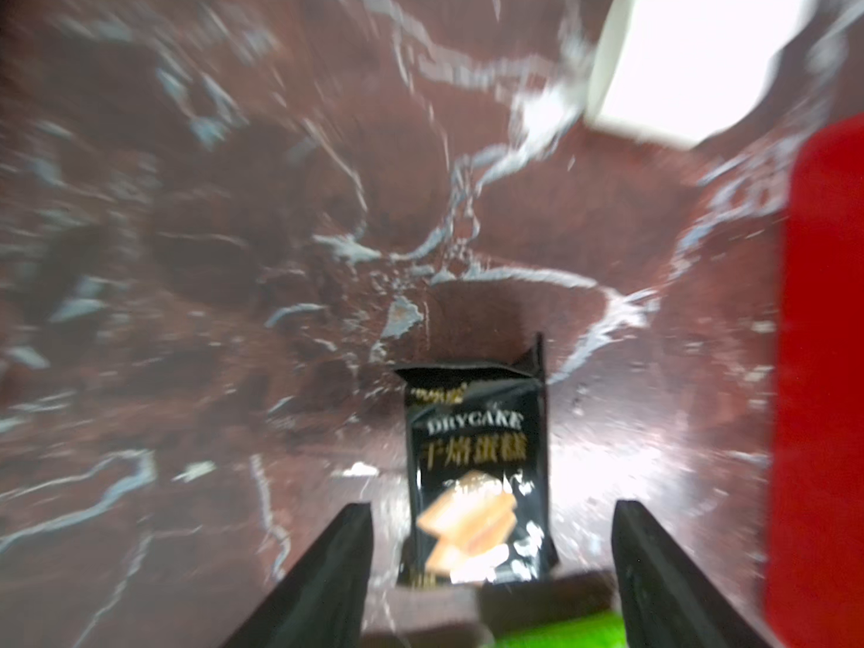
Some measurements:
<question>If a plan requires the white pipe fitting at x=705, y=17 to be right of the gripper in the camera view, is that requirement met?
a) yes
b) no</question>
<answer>a</answer>
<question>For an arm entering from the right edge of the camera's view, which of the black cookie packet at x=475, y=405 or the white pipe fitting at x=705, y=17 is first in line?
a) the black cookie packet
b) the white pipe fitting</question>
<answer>b</answer>
